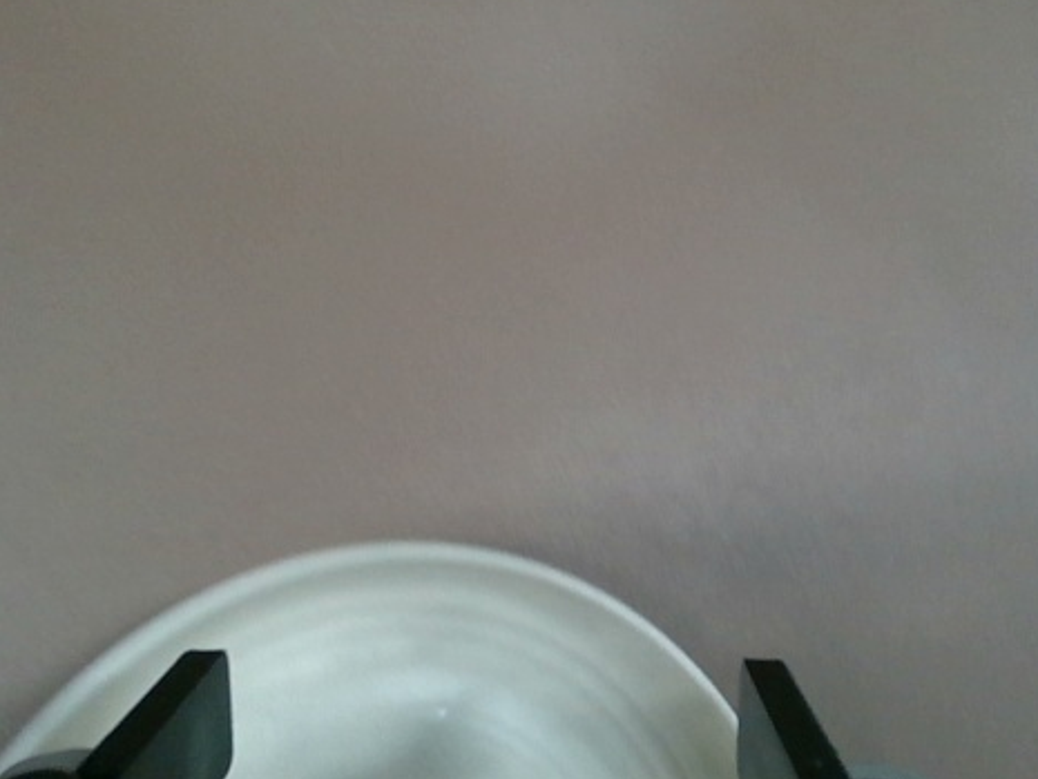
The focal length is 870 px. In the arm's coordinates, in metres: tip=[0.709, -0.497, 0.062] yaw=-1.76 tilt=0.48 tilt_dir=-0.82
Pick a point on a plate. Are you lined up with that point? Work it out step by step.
Plate: pixel (440, 699)
Going straight down, the gripper lands at: (438, 686)
Offset right in the image: about 0.001 m
Offset up in the image: about -0.003 m
Image right, in the arm's axes = (cos(yaw), sin(yaw)) = (cos(-1.76), sin(-1.76)) = (-0.188, -0.982)
Image up, in the arm's axes = (-sin(yaw), cos(yaw)) = (0.982, -0.188)
Move = offset right * image right + offset up * image up = 0.001 * (-0.188, -0.982) + (-0.003) * (0.982, -0.188) = (-0.003, 0.000) m
Goal = tip + move = (0.709, -0.497) + (-0.003, 0.000) = (0.706, -0.497) m
Length of the move = sqrt((-0.003)^2 + 0.000^2) = 0.003 m
Lined up (within 0.02 m)? 0.003 < 0.02, so yes
